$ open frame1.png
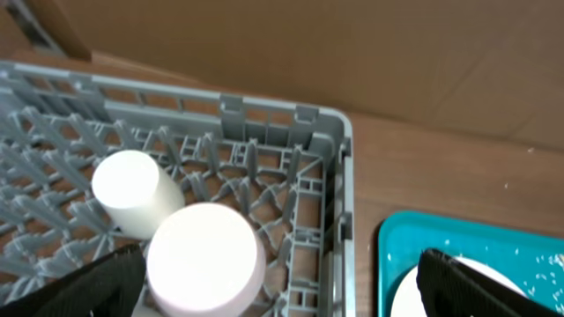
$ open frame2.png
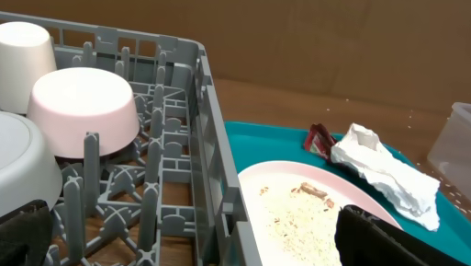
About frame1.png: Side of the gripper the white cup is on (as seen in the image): left
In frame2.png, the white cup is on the left.
